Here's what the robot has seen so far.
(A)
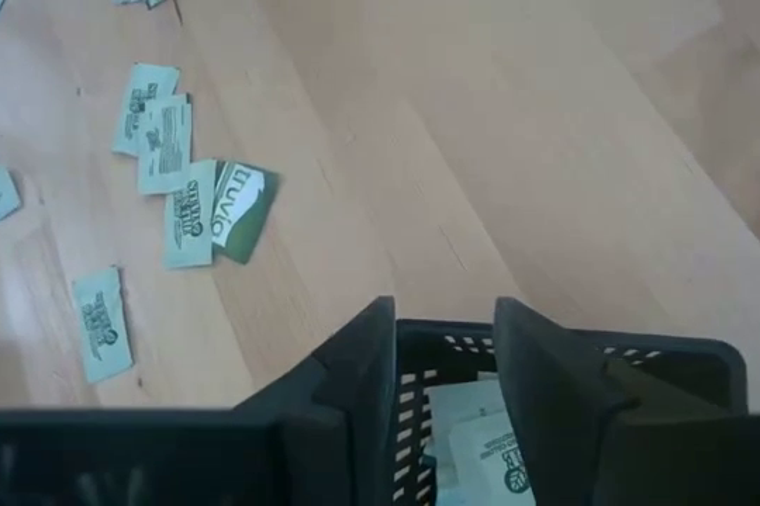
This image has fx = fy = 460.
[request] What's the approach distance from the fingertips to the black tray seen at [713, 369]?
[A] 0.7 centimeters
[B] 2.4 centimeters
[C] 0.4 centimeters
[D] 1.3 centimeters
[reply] B
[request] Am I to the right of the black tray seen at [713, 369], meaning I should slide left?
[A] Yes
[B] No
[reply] B
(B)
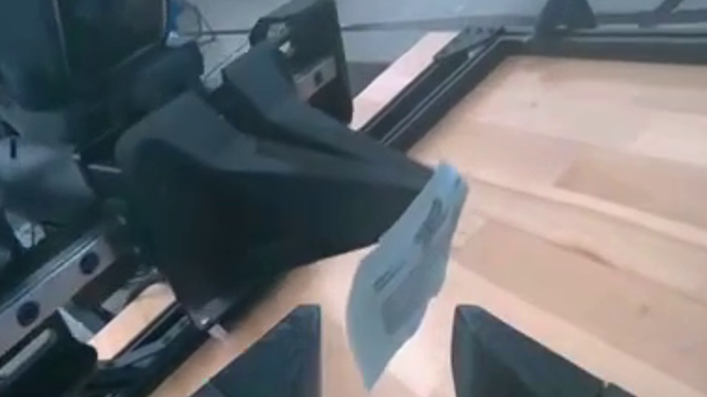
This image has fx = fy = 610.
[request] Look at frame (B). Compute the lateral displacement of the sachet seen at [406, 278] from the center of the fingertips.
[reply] right: 0.7 centimeters
